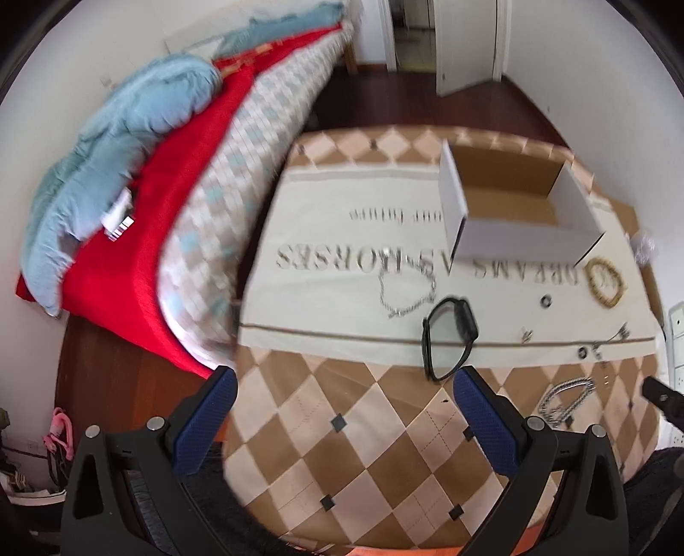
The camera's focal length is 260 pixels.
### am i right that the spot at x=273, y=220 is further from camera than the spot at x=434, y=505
yes

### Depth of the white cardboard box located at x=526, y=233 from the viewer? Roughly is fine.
0.21 m

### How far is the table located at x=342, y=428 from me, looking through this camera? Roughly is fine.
0.22 m

